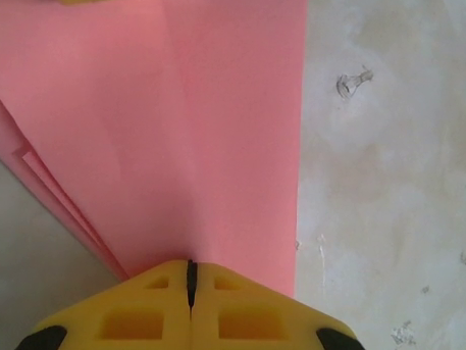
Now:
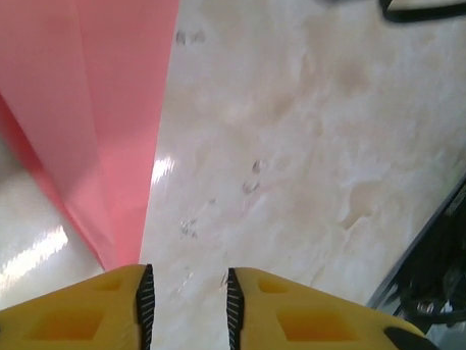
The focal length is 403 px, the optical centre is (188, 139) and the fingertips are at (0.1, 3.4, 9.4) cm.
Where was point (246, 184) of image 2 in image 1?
[464, 253]
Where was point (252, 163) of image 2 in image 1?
out of view
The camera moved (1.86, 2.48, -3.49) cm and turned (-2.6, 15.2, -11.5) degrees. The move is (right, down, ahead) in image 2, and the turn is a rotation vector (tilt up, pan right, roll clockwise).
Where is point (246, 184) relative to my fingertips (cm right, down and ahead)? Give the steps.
Same point in image 1: (464, 253)
Lens distortion: small
Without the rotation = (464, 253) rotated by (2.6, -15.2, 11.5) degrees = (305, 257)
Shift in y = 257 − 184 = 73 px
Pixels from centre = 257 − 139 = 118 px
Depth = (focal length × move down − pixels from centre × move ahead) / shift = (403 × 2.48 − 118 × (-3.49)) / 73 = (999.44 − (-411.82)) / 73 = 1411.26 / 73 = 19.3 cm
Right of the camera = (x − centre x) × depth / focal length = (246 − 188) × 19.3 / 403 = 2.8 cm
Down from the camera = (y − centre y) × depth / focal length = (184 − 139) × 19.3 / 403 = 2.2 cm
Offset = (right, down, depth) − fingertips = (2.8, 2.2, 19.3) − (0.1, 3.4, 9.4) = (2.7, -1.2, 9.9) cm
Between the fingers? no
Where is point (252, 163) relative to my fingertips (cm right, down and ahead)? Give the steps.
Same point in image 1: out of view, so can't triangulate
Estimated depth ≈ 19.0 cm
Right of the camera = (x − centre x) × depth / focal length = (252 − 188) × 19.0 / 403 = 3.0 cm
Down from the camera = (y − centre y) × depth / focal length = (163 − 139) × 19.0 / 403 = 1.1 cm
Offset = (right, down, depth) − fingertips = (3.0, 1.1, 19.0) − (0.1, 3.4, 9.4) = (2.9, -2.3, 9.6) cm
Between the fingers? no
